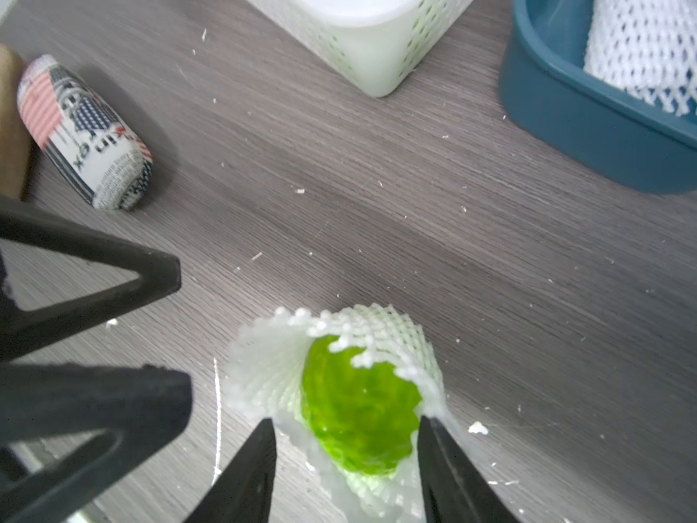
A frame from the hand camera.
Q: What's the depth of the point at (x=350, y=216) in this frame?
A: 21.5 cm
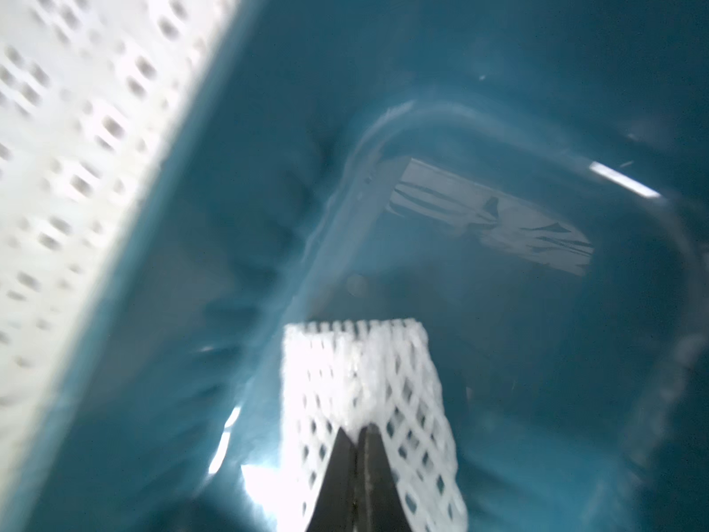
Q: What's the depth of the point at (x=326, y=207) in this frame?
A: 11.4 cm
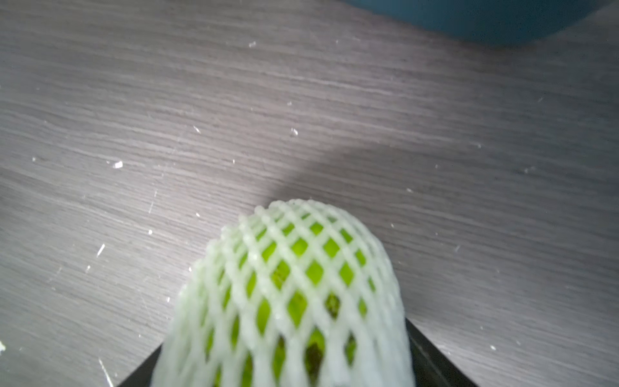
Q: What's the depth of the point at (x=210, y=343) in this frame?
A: 6.2 cm
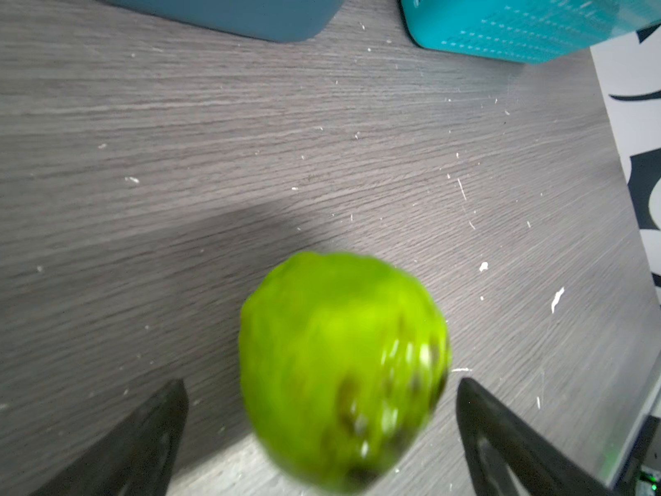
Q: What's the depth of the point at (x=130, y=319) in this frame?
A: 9.8 cm
